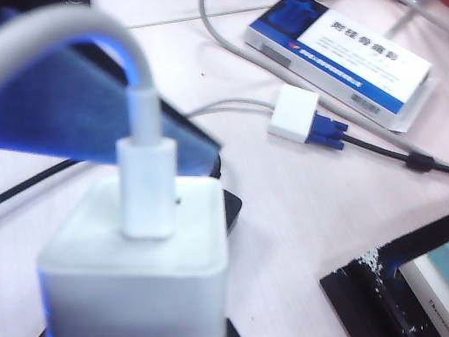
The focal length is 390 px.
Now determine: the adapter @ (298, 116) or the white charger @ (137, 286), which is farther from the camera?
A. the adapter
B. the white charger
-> A.
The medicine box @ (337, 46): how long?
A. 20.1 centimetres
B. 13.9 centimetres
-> A.
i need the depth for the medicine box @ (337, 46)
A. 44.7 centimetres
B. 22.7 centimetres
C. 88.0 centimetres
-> A.
